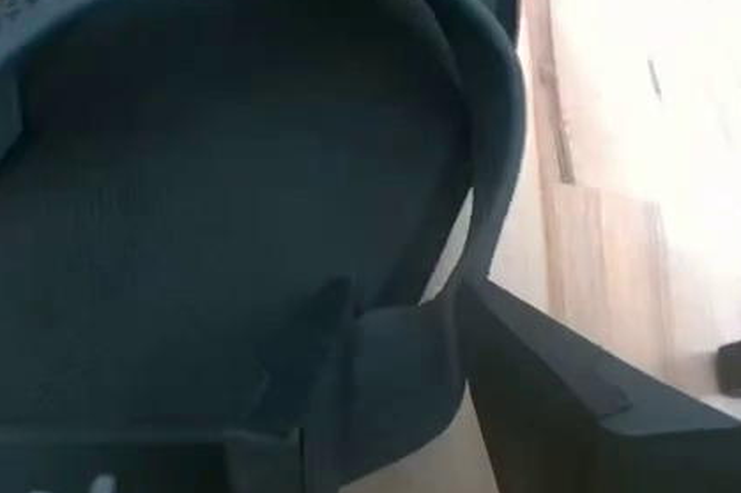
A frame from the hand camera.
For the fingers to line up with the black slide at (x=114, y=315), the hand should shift five centimetres to the left.
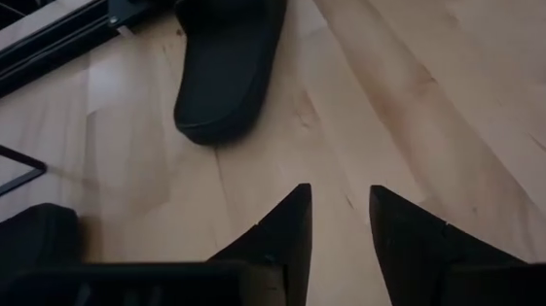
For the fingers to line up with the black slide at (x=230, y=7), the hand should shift nine centimetres to the left.
